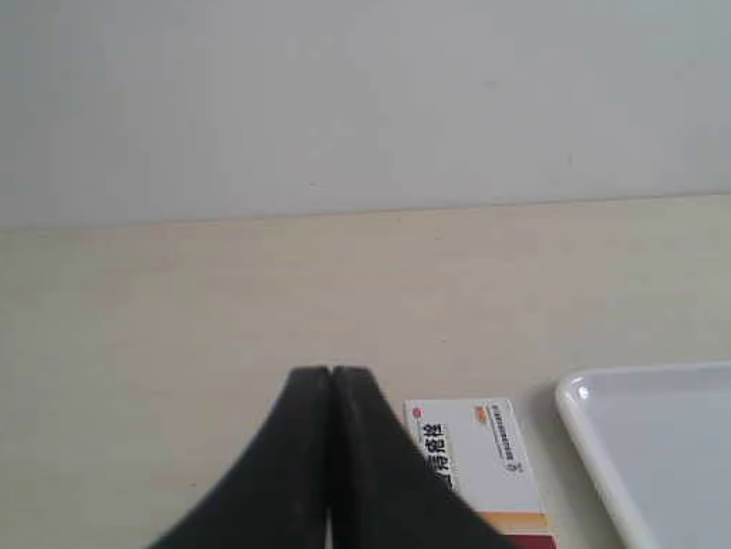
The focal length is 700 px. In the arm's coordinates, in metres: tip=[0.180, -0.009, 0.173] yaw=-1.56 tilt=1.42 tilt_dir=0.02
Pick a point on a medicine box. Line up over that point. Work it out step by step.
Medicine box: at (489, 468)
Spot straight below the gripper: below the image
Offset right in the image: about 0.073 m
Offset up in the image: about 0.181 m
Image right, in the arm's axes = (cos(yaw), sin(yaw)) = (cos(-1.56), sin(-1.56)) = (0.011, -1.000)
Image up, in the arm's axes = (-sin(yaw), cos(yaw)) = (1.000, 0.011)
Move = offset right * image right + offset up * image up = 0.073 * (0.011, -1.000) + 0.181 * (1.000, 0.011) = (0.182, -0.071) m
Goal = tip + move = (0.180, -0.009) + (0.182, -0.071) = (0.362, -0.080) m
Distance to move = sqrt(0.182^2 + (-0.071)^2) = 0.195 m
Lined up already (within 0.02 m)? 0.195 >= 0.02, so no
